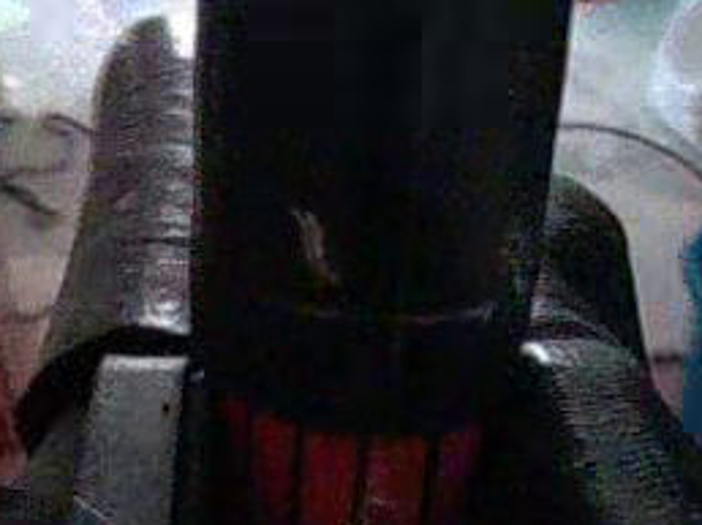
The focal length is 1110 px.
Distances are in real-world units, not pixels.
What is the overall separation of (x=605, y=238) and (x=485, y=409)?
0.131ft

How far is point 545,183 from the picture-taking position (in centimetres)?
6.9

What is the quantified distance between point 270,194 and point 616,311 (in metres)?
0.047

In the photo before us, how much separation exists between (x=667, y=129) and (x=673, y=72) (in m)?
0.074

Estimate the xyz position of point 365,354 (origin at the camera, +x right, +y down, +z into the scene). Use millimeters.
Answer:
(1, 5, 67)

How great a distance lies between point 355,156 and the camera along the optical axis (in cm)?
6.1

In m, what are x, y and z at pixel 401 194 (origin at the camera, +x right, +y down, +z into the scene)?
(0.003, -0.004, 0.062)

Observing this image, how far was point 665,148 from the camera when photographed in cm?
145.8

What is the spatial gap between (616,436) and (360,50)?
29mm

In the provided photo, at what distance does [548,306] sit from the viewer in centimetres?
8.3

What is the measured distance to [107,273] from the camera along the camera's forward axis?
8.3 centimetres

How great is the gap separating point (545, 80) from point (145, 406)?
0.104 feet

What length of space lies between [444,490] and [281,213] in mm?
24

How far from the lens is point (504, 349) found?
72 millimetres

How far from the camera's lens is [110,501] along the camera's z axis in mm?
63

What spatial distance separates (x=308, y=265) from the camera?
0.065m

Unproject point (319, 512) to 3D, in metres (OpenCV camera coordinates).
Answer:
(-0.002, 0.017, 0.074)

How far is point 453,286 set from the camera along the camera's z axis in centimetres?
6.6
